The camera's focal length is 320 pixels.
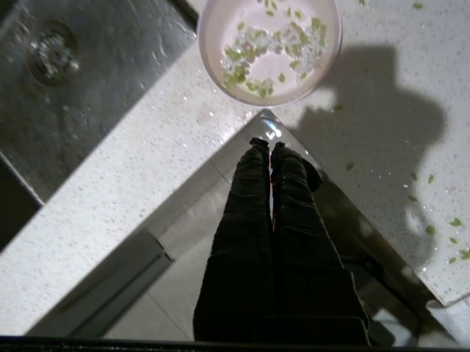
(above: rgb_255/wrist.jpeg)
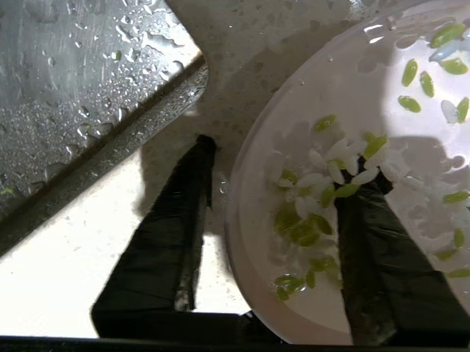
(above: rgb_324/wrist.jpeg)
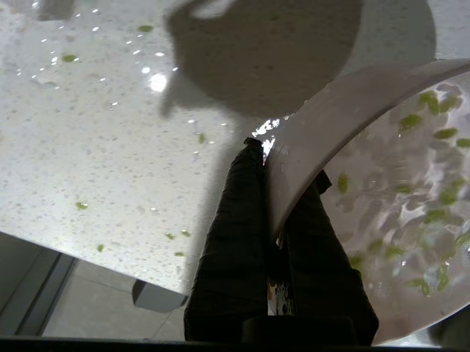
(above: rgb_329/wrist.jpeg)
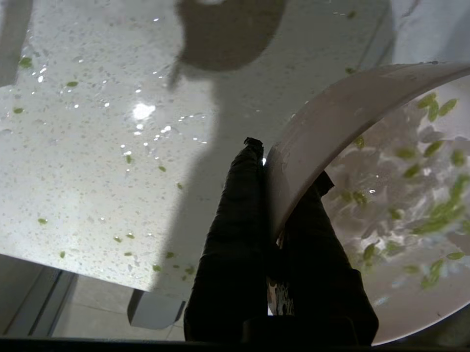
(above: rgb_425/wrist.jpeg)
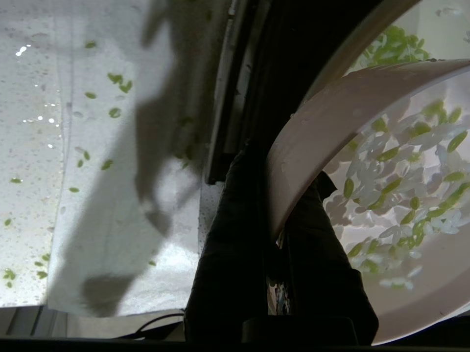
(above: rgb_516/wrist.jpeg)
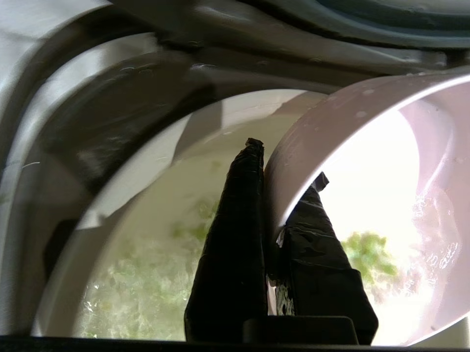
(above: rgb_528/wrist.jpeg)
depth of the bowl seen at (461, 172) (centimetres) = 14.9
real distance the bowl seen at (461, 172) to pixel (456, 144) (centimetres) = 1.5
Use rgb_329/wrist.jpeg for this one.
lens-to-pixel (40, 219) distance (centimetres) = 24.3
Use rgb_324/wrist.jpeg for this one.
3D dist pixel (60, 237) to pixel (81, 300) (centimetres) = 3.6
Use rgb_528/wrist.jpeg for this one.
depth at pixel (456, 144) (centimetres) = 14.4
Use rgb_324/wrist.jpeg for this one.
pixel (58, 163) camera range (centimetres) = 14.5
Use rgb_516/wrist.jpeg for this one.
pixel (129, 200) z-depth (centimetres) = 32.6
